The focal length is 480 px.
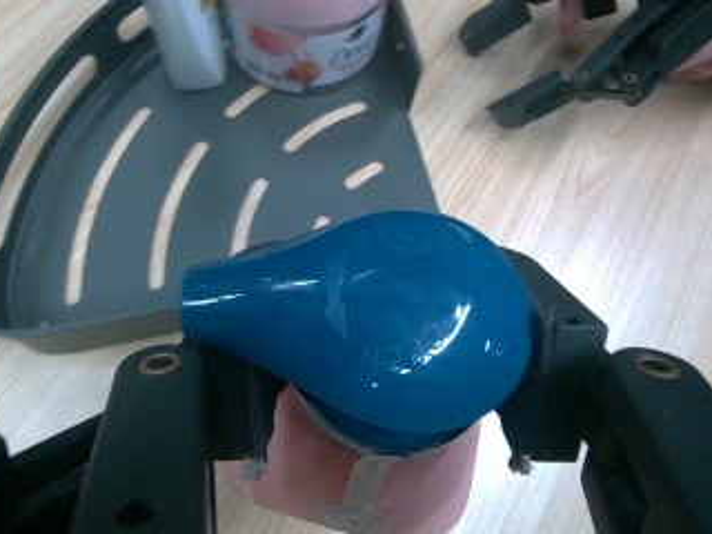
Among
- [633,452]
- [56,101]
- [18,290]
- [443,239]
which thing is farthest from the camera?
[56,101]

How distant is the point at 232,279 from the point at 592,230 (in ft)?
0.810

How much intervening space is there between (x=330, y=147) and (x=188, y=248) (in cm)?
9.6

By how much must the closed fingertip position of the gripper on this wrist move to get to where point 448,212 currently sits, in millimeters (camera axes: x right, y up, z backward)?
(46, 32, -156)

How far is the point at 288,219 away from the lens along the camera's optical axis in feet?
0.838

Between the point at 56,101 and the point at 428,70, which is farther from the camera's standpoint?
the point at 428,70

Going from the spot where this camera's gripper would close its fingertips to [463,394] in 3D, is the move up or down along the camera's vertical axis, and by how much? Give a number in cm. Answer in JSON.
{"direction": "down", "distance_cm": 1.8}

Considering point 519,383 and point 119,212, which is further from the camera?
point 119,212

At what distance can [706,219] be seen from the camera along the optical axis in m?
0.283

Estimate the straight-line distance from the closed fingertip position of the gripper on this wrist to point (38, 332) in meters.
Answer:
0.156

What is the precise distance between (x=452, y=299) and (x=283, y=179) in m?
0.201

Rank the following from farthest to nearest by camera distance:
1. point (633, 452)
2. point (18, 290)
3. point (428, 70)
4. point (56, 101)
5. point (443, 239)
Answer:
point (428, 70)
point (56, 101)
point (18, 290)
point (443, 239)
point (633, 452)

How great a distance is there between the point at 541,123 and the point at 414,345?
260mm

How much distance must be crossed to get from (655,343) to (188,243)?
0.808 ft

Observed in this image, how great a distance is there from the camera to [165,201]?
0.251 meters

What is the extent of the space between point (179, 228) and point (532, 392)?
0.209 metres

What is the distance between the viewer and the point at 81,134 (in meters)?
0.258

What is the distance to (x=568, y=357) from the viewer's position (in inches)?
3.11

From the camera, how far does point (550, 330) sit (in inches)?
3.13

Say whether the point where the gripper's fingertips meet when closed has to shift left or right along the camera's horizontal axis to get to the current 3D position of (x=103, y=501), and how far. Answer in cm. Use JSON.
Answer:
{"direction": "left", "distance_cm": 3.1}

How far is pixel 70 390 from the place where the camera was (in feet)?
0.714

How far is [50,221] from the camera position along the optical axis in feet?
0.792

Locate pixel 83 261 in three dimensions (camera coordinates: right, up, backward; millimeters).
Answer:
(-137, 3, -237)

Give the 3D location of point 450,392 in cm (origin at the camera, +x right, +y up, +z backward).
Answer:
(1.5, -2.0, -7.6)

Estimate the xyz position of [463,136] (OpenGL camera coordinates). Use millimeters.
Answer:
(63, 76, -285)

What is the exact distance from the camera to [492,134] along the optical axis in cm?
28.7
